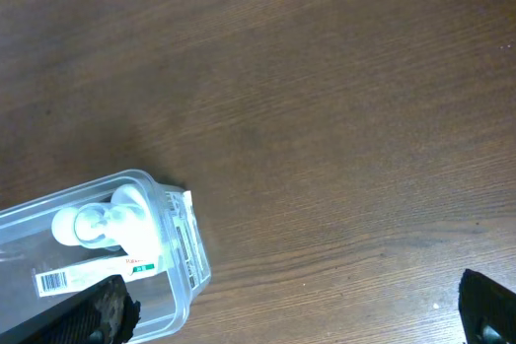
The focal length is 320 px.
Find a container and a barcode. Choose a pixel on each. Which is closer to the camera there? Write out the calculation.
Container: pixel (15, 250), depth ≈ 37.2 cm
Barcode: pixel (52, 281), depth ≈ 30.4 cm
Depths: 30.4 < 37.2
Closer to the camera: barcode
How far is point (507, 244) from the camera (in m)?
0.311
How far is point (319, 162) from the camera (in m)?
0.337
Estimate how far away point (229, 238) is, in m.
0.344
